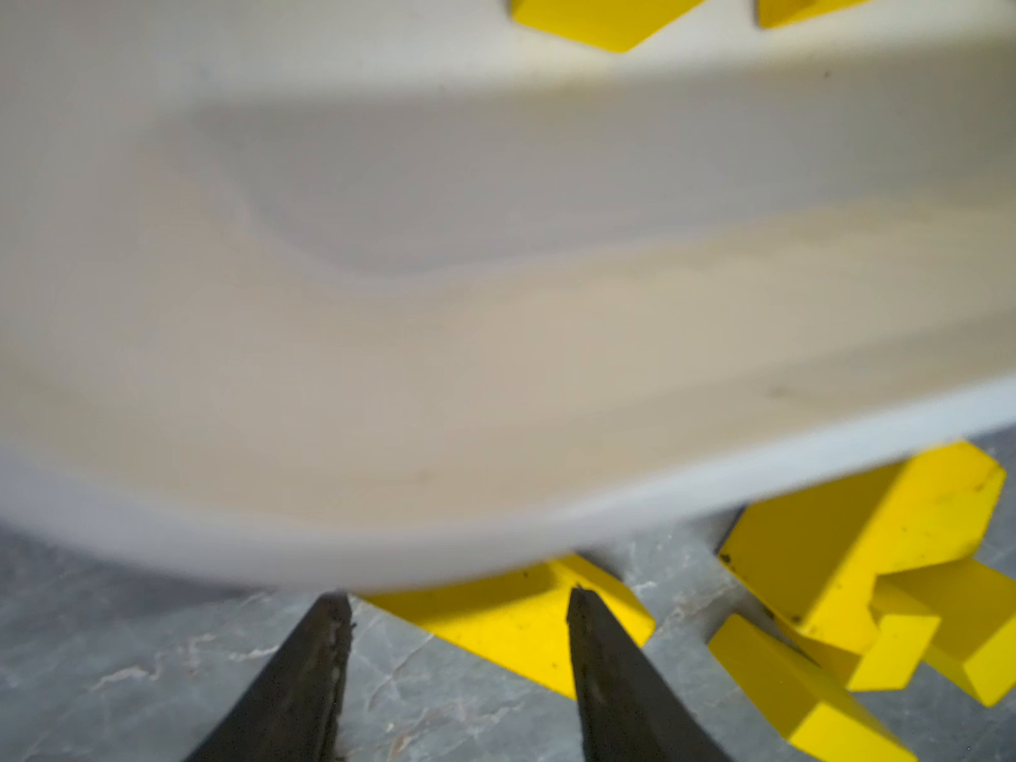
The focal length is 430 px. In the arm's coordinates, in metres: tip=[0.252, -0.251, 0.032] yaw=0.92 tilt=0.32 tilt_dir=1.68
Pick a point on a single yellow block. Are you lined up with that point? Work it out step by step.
Single yellow block: at (499, 627)
Going straight down, the gripper lands at: (438, 579)
Gap right in the image ≈ 0.015 m
Gap up in the image ≈ -0.013 m
Image right, in the arm's axes = (cos(yaw), sin(yaw)) = (cos(0.92), sin(0.92)) = (0.606, 0.796)
Image up, in the arm's axes = (-sin(yaw), cos(yaw)) = (-0.796, 0.606)
Move = gap right × image right + gap up × image up = 0.015 × (0.606, 0.796) + (-0.013) × (-0.796, 0.606) = (0.019, 0.004) m
New position = tip + move = (0.252, -0.251) + (0.019, 0.004) = (0.271, -0.247) m
Distance to move = √(0.019² + 0.004²) = 0.019 m
Lined up (within 0.02 m)? 0.019 < 0.02, so yes
